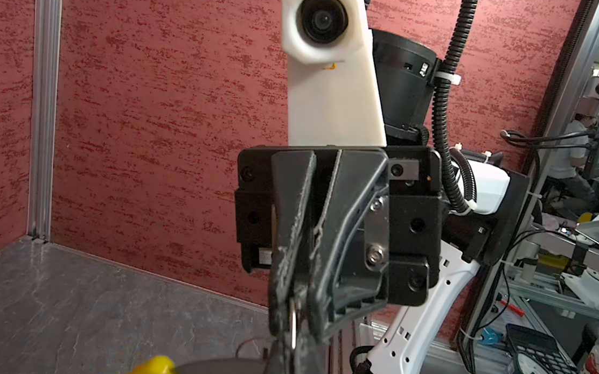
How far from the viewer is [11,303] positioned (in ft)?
2.169

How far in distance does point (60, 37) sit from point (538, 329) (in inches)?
52.21

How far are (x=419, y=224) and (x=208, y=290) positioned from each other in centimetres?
80.3

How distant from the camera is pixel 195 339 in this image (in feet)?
2.290

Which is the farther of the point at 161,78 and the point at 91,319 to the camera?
the point at 161,78

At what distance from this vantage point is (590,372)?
0.723m

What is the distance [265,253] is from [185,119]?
0.642 metres

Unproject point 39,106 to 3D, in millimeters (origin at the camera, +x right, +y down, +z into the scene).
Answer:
(-567, -165, 768)

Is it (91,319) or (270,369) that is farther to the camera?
(91,319)

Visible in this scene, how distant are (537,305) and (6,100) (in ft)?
4.916

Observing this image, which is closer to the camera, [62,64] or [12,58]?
[12,58]

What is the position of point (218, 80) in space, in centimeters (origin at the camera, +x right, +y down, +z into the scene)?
(-16.9, -20.9, 73.8)

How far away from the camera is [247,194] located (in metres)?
0.182

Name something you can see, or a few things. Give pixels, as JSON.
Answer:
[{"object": "silver split ring", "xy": [292, 327]}]

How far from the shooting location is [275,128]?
75.8cm

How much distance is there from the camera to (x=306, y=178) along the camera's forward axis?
14.8 cm

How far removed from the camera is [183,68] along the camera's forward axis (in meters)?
0.737

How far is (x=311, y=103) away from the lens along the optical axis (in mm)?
174
